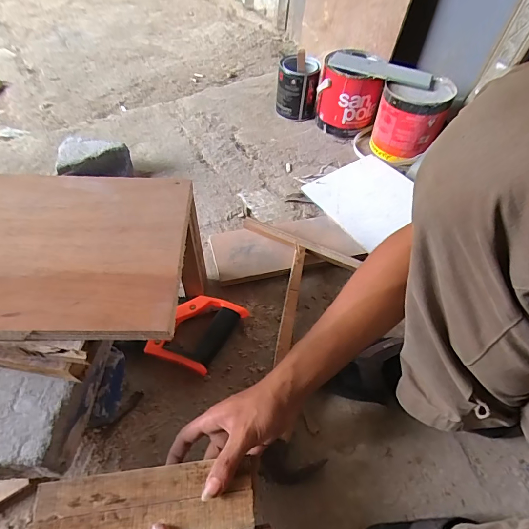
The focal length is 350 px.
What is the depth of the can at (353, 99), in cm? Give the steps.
Edges: (349, 49), (349, 138)
True size: about 22.9 cm
Apparent size = 138 - 49 = 89 px
Depth = focal length * true size / apparent size = 350 * 22.9 / 89 = 90.1 cm
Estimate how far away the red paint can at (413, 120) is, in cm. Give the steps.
Edges: (372, 152), (454, 84)
True size: about 25.3 cm
Apparent size = sqrt((454 - 372)^2 + (152 - 84)^2) = 107 px
Depth = focal length * true size / apparent size = 350 * 25.3 / 107 = 82.8 cm
